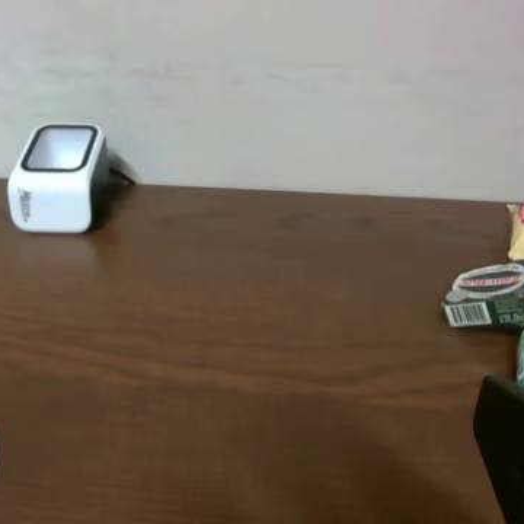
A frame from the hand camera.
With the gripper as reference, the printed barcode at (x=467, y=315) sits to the right.
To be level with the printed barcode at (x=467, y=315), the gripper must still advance 24 centimeters.
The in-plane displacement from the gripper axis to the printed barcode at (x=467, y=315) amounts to 19 centimeters to the right and 12 centimeters down.
